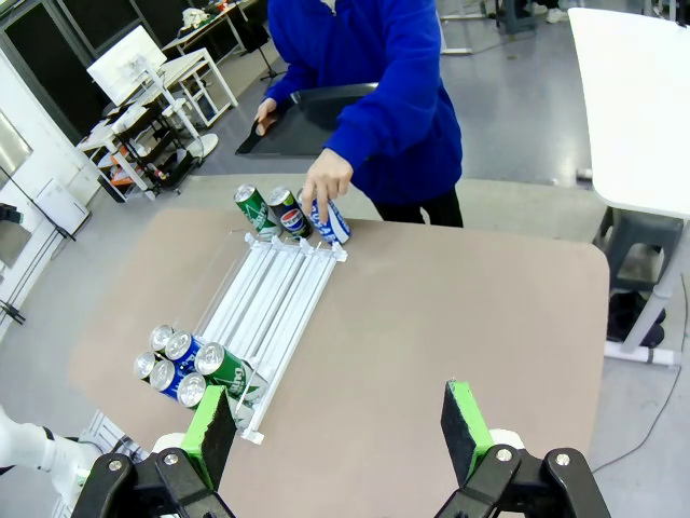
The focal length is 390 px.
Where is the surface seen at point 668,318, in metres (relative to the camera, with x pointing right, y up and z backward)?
(1.328, -0.214, -1.199)

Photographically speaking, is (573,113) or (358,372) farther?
(573,113)

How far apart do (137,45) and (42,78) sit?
1.49m

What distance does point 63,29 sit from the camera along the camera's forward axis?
8.778ft

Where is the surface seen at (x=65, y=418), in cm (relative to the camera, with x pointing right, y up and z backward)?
(-177.0, -95.5, -187.8)

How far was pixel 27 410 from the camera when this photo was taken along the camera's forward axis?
2036 mm

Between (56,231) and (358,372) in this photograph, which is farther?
(56,231)

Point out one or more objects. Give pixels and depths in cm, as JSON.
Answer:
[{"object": "blue can", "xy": [333, 225], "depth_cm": 71.8}]

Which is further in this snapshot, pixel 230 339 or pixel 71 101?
pixel 71 101

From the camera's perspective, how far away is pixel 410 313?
623 mm

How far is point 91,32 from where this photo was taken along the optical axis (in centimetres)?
296.3

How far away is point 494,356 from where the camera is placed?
53.2 centimetres

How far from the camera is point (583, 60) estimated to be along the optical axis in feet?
2.91

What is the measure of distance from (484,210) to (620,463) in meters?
1.31

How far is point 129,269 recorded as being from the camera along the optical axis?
100.4 centimetres

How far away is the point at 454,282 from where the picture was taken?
2.061ft

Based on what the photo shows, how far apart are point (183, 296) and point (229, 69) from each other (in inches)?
173.71

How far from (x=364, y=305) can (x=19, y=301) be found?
4.01 m
